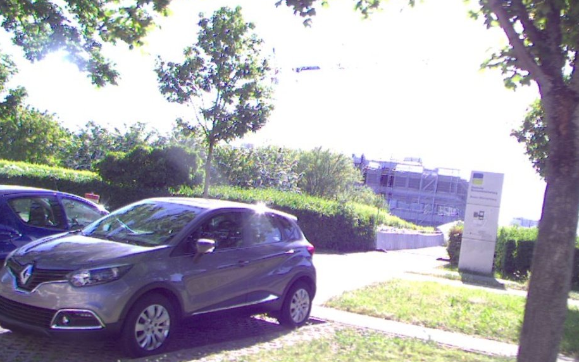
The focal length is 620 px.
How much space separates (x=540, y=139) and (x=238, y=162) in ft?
96.2

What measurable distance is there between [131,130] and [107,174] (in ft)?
72.8

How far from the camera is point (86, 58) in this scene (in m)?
12.4

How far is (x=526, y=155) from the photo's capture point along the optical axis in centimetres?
1545

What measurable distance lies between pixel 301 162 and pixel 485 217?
3448 cm

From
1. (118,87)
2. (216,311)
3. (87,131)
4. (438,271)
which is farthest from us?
(87,131)

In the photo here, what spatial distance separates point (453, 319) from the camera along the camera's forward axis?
9.45 meters

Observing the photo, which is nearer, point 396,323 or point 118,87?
point 396,323

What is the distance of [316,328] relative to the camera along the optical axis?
791cm

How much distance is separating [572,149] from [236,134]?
1533 cm

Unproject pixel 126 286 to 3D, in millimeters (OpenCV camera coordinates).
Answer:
(-1495, 941, 5831)

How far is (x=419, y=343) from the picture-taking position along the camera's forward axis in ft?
24.5

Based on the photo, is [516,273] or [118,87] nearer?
[118,87]

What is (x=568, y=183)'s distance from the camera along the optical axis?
15.6 feet

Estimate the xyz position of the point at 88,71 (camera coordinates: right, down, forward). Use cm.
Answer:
(-366, -189, 1201)

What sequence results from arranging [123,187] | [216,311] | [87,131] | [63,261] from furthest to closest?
[87,131] → [123,187] → [216,311] → [63,261]

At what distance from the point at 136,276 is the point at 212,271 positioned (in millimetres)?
1056

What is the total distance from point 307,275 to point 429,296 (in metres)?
4.46

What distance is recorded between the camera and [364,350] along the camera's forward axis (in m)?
6.82

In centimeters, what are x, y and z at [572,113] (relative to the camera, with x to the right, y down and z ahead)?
(223, -51, 483)

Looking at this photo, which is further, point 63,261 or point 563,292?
point 63,261

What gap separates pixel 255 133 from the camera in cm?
1964

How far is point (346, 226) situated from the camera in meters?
22.6
